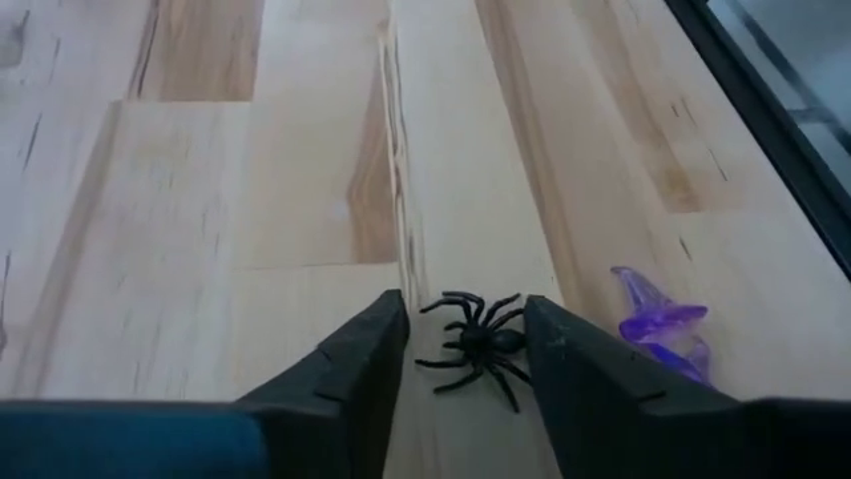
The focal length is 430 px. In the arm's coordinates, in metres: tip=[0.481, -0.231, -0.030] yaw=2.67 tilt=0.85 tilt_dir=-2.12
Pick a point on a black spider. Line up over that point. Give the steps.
Black spider: pixel (475, 345)
Spot straight below the gripper: (464, 325)
Error right in the picture ≈ 0.003 m
Error up in the picture ≈ -0.005 m
Picture right, in the arm's axes = (cos(yaw), sin(yaw)) = (cos(2.67), sin(2.67)) = (-0.891, 0.454)
Picture up, in the arm's axes = (-sin(yaw), cos(yaw)) = (-0.454, -0.891)
Move = error right · picture right + error up · picture up = 0.003 · (-0.891, 0.454) + (-0.005) · (-0.454, -0.891) = (0.000, 0.006) m
New position = tip + move = (0.481, -0.231) + (0.000, 0.006) = (0.481, -0.225) m
Length of the move = √(0.000² + 0.006²) = 0.006 m
Lined up before the move (within 0.02 m)? 0.006 < 0.02, so yes
